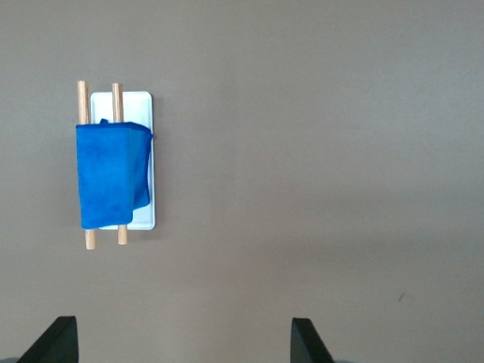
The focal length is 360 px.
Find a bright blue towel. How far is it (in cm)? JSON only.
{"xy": [113, 150], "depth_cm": 52.5}
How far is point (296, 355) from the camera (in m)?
0.147
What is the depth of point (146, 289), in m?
0.673
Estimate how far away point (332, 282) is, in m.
0.652
